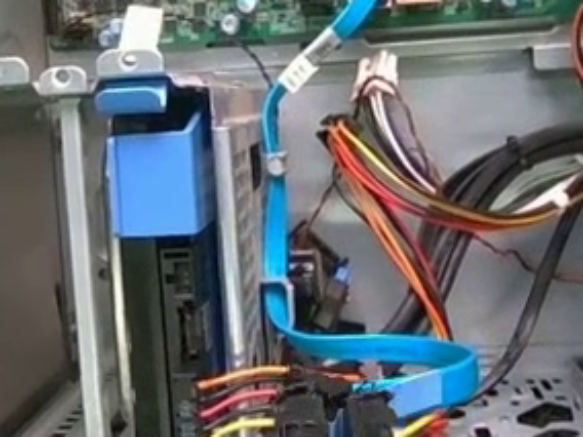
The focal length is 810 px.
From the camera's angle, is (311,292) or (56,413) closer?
(56,413)

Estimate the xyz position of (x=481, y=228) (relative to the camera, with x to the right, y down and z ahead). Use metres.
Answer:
(0.066, 0.003, 0.289)

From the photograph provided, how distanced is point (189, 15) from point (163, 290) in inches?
6.47

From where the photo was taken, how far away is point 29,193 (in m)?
0.339

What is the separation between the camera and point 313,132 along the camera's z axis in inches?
14.06

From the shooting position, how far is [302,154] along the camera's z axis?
1.179 feet

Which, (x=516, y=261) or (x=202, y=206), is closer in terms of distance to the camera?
(x=202, y=206)

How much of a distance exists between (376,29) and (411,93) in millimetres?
32

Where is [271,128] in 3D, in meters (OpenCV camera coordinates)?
(-0.007, -0.034, 0.298)

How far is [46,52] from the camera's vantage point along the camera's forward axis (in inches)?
13.97

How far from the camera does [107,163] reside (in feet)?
0.729

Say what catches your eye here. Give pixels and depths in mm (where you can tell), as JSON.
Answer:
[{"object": "flat blue cable", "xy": [417, 388]}, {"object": "disk", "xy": [161, 185], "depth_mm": 210}]

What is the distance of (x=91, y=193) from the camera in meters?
0.219

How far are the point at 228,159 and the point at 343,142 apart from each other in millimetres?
91

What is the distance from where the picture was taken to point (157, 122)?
0.695ft

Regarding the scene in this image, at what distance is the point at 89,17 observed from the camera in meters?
0.347

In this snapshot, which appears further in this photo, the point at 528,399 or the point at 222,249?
the point at 528,399

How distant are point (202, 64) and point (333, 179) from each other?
7.6 cm
